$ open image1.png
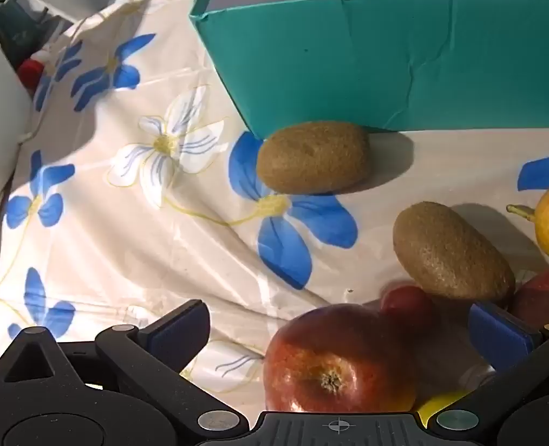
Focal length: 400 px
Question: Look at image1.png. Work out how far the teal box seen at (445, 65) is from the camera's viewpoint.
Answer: About 0.180 m.

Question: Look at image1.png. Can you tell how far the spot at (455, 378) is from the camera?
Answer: About 0.175 m.

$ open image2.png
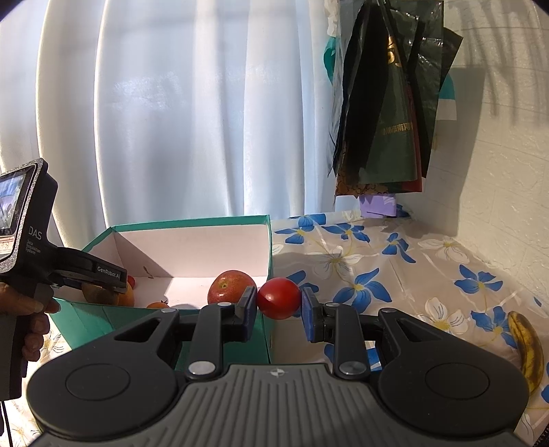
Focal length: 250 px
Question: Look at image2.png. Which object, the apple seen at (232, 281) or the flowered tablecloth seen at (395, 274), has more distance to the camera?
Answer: The flowered tablecloth.

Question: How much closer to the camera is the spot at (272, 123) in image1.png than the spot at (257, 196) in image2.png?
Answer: 0.353 m.

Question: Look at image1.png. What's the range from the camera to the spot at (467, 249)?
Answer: About 0.162 m.

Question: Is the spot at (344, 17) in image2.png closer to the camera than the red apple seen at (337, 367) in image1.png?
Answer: Nope.

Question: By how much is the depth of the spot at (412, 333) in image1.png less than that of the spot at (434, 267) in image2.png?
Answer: 0.218 m.

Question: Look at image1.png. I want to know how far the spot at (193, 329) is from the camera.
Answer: About 0.124 m.

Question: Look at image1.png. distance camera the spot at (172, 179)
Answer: About 0.271 m.

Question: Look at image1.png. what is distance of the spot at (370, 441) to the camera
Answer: About 0.057 m.

